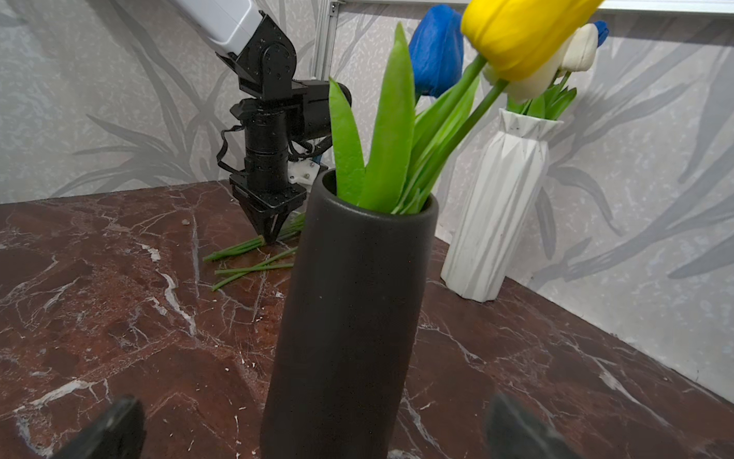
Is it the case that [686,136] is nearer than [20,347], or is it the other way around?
[20,347]

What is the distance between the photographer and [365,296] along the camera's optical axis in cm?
18.5

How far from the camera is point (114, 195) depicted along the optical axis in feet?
1.805

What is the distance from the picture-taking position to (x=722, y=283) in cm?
50.3

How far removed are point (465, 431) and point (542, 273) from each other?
36.3 cm

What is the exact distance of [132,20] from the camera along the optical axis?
0.549 m

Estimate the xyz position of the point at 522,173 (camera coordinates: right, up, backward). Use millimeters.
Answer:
(182, 64, -458)

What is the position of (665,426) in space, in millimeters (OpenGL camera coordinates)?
(297, -186, -421)

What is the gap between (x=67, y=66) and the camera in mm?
506

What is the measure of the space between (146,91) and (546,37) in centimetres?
71.1

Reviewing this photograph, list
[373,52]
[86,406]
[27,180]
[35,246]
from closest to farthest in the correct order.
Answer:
1. [86,406]
2. [35,246]
3. [27,180]
4. [373,52]

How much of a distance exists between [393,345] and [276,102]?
11.84 inches

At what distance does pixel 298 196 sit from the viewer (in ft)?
1.542

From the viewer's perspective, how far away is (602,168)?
0.557m

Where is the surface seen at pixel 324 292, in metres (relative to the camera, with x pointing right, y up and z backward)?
(-0.024, -0.031, -0.186)

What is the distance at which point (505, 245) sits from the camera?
1.645 ft

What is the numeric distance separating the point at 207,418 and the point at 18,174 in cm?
57.5

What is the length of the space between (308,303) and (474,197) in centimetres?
36.1

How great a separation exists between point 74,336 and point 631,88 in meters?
0.721

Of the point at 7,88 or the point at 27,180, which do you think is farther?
the point at 27,180

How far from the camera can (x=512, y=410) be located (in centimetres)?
9.2

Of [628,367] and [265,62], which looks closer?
[265,62]

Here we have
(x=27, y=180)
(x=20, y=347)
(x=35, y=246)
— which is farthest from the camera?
(x=27, y=180)
